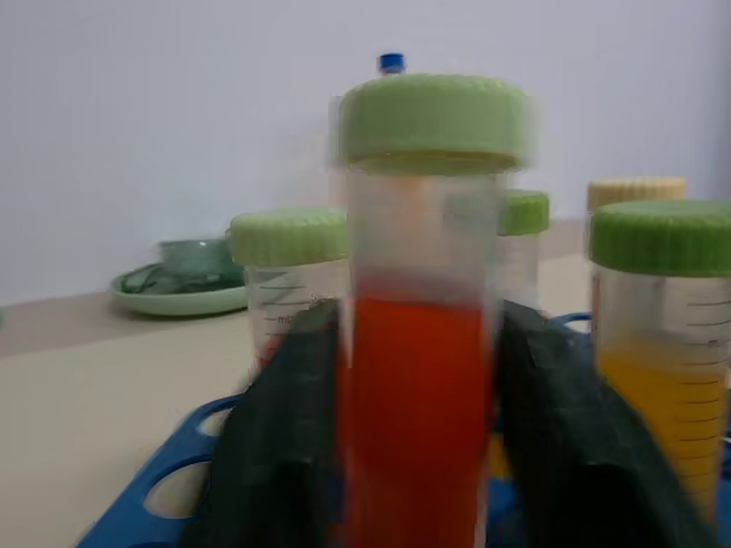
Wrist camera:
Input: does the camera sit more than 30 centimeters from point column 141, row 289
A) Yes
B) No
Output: A
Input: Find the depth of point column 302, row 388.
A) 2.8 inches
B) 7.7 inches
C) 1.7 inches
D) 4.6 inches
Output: A
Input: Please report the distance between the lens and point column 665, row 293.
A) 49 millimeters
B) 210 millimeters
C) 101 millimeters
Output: C
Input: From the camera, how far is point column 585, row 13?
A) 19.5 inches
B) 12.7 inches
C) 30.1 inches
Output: C
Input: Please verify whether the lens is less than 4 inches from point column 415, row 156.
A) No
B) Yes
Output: B
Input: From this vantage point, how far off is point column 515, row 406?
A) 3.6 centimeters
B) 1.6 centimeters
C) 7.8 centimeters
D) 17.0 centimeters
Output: C
